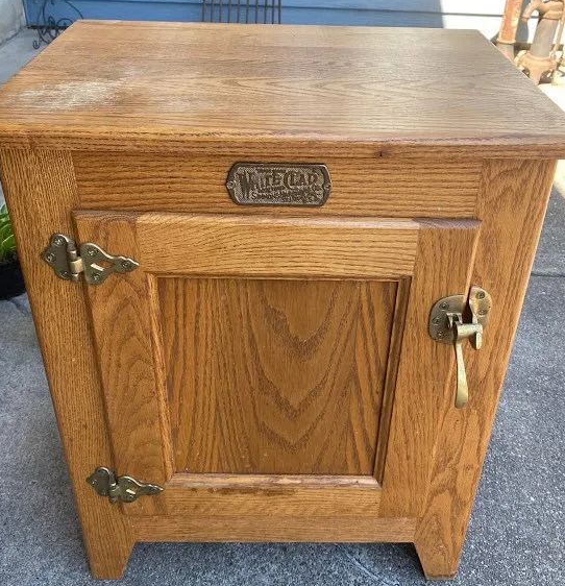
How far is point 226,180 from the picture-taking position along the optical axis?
868 millimetres

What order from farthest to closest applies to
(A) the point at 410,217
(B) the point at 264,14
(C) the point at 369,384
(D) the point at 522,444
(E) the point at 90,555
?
(B) the point at 264,14, (D) the point at 522,444, (E) the point at 90,555, (C) the point at 369,384, (A) the point at 410,217

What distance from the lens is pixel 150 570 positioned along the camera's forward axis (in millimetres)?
1328

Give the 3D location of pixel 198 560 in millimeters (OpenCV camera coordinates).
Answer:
(-177, 564, 1352)

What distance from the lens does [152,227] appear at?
90cm

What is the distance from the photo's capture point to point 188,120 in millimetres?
860

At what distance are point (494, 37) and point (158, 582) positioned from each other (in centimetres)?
398

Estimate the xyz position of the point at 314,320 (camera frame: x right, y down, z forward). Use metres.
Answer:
(0.05, 0.04, 1.00)

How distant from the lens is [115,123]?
2.76ft

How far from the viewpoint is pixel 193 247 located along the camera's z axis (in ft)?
3.00

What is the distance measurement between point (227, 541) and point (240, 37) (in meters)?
1.03

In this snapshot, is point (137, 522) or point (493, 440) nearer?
point (137, 522)

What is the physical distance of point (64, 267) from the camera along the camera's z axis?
0.94 metres

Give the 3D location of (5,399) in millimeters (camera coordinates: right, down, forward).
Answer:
(-761, 294, 1754)

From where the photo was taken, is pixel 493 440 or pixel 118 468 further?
pixel 493 440

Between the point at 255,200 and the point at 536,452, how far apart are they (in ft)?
3.76

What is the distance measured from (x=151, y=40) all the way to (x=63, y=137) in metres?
0.53

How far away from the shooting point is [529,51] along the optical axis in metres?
3.83

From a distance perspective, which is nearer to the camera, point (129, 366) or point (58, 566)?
point (129, 366)

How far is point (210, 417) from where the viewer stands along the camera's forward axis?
1.11m

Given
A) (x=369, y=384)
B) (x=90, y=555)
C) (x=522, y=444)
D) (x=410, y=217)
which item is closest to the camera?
(x=410, y=217)

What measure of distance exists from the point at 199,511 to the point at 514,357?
1171mm

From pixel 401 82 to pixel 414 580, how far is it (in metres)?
0.98
